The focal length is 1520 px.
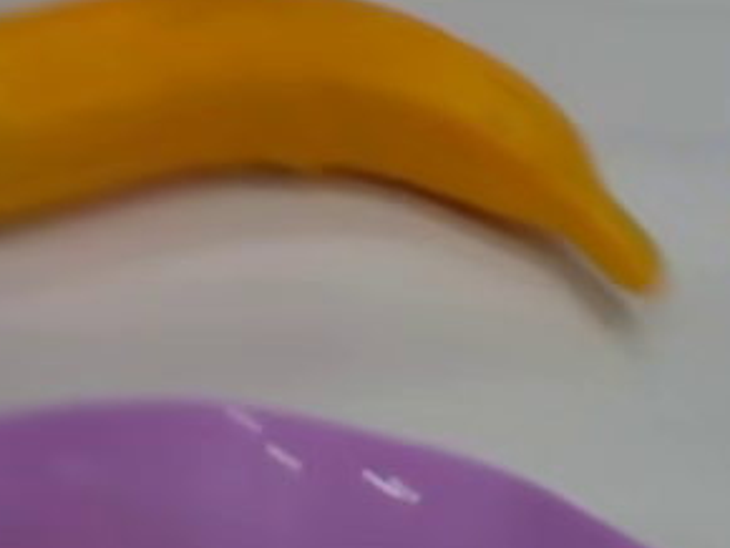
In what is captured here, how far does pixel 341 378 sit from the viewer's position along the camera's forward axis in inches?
13.45

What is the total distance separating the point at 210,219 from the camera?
374mm

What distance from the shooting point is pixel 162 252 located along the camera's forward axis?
0.358 m

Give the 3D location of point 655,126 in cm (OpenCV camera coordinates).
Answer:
(9.2, -4.6, 48.5)

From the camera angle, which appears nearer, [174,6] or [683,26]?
[174,6]

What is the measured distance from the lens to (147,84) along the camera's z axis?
0.340 metres

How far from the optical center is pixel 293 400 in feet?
1.082

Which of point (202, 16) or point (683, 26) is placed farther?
point (683, 26)

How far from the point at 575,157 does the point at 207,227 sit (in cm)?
9.5

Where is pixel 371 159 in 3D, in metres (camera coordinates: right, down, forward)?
(0.002, -0.028, 0.381)

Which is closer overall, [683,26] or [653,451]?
[653,451]

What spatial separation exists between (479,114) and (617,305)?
63 millimetres

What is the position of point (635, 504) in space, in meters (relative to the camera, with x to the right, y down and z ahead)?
(0.061, 0.051, 0.336)

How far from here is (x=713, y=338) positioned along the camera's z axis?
400 millimetres

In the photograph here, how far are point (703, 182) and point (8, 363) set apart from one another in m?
0.236

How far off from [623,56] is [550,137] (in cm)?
14.2

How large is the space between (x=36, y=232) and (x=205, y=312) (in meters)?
0.042

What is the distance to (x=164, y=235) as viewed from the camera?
364 mm

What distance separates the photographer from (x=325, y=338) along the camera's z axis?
1.154 feet

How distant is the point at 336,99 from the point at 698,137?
0.165 m

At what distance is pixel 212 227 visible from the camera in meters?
0.372
